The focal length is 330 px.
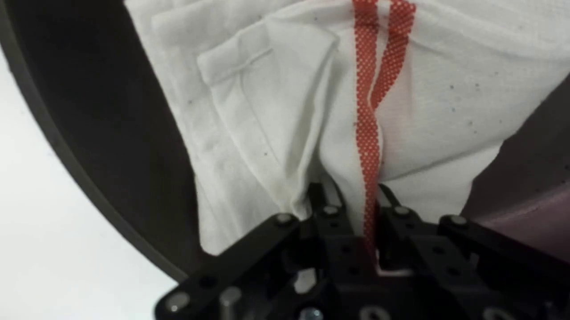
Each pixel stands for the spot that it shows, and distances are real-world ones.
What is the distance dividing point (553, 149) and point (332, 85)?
0.122 metres

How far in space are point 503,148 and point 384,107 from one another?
0.244 ft

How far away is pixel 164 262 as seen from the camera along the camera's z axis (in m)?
0.175

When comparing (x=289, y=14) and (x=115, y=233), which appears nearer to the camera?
(x=289, y=14)

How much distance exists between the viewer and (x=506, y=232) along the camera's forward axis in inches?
7.41

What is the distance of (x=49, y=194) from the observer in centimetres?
21.6

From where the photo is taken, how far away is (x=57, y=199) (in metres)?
0.217

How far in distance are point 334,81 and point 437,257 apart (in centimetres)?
8.1

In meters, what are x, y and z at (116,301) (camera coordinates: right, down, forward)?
(-0.129, 0.107, 0.248)

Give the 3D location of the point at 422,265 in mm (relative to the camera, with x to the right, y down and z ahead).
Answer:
(40, 30, 95)

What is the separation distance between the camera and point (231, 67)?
0.506 ft

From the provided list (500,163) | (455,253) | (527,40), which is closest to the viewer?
(455,253)

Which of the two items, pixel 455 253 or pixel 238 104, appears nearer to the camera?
pixel 455 253

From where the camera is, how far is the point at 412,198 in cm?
15.7

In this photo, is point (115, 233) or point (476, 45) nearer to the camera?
point (476, 45)

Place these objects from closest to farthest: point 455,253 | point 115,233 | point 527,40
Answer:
point 455,253 → point 527,40 → point 115,233

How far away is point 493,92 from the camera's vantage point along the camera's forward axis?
0.141m

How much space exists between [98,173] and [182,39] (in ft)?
0.247

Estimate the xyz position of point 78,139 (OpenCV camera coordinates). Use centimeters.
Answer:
(-9.5, -1.0, 14.9)

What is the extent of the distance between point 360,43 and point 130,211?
137mm

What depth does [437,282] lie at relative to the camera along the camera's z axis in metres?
0.086

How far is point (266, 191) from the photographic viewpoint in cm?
16.0
